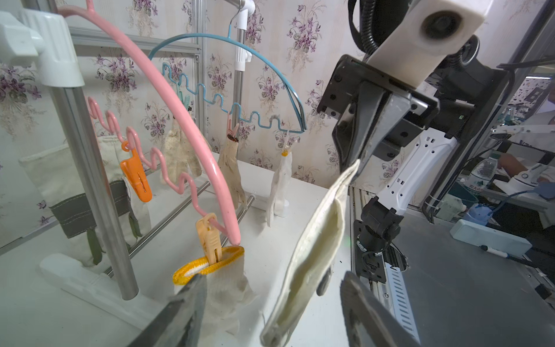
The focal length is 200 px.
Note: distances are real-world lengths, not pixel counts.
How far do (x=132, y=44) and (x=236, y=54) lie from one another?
331 millimetres

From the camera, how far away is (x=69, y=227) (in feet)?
1.104

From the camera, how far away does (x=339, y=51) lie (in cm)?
67.9

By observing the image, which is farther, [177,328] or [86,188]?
[86,188]

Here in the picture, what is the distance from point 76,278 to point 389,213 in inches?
25.09

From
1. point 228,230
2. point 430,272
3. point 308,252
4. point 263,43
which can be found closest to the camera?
point 308,252

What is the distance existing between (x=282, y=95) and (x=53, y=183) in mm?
693

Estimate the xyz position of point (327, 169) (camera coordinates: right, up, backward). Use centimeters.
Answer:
(21.9, 1.5, -86.6)

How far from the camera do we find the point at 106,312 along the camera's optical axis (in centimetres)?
34.4

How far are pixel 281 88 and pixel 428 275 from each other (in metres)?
0.739

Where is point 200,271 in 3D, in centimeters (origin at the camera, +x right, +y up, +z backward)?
(-7.9, -9.3, -20.1)

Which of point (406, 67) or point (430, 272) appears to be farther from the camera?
point (430, 272)

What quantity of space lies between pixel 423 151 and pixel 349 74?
374 mm

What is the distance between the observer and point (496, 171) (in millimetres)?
816

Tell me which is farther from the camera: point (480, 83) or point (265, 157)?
point (265, 157)

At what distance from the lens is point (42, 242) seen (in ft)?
1.396

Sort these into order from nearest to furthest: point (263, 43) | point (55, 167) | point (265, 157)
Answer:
point (55, 167), point (263, 43), point (265, 157)

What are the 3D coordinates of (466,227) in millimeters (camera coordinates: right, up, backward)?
(622, -167, -661)

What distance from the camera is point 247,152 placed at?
951 mm

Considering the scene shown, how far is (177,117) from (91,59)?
0.582 m

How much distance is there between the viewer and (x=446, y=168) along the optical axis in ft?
2.290

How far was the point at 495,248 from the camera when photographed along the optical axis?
65.4 centimetres

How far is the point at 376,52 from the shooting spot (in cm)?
17.8
